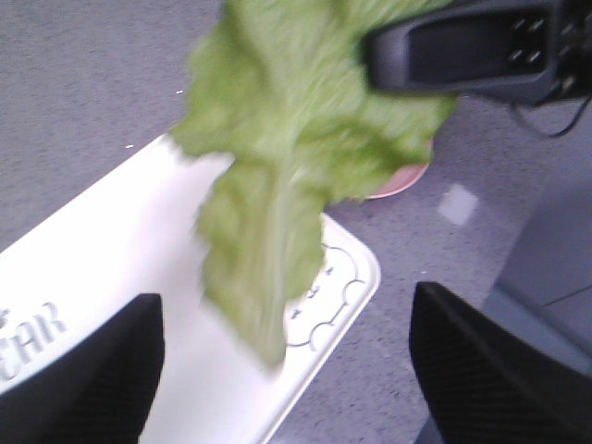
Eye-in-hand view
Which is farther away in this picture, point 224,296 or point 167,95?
Point 167,95 sits farther back.
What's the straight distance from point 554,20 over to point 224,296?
Close to 16.2cm.
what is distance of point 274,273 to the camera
Its depth is about 17.4cm.
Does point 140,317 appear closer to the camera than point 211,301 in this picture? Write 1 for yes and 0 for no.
1
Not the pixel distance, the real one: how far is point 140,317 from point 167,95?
It comes to 45.8cm.
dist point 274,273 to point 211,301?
Roughly 3.0cm in a straight line.
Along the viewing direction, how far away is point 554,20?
Close to 17.0cm.
